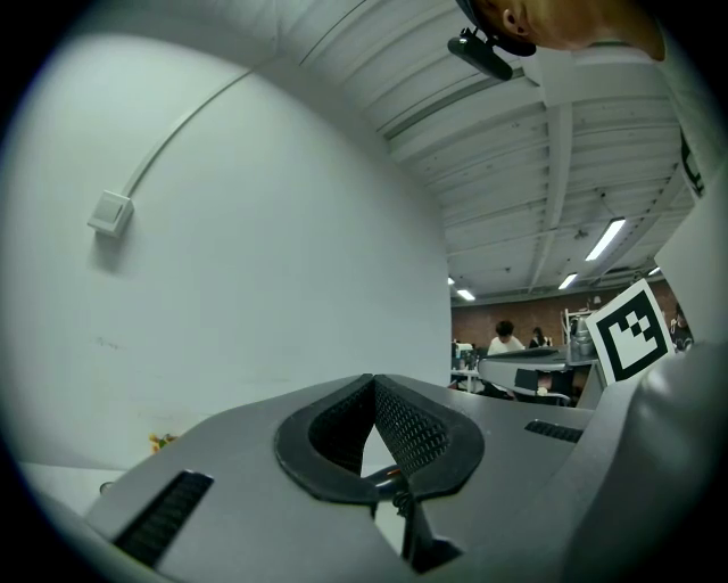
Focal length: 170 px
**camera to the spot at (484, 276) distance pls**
387.3 cm

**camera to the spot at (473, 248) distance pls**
251.3 cm

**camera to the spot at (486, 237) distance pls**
231.3 cm

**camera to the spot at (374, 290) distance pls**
75.6 cm

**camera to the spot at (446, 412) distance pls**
6.2 cm

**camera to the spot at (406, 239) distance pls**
104.8 cm

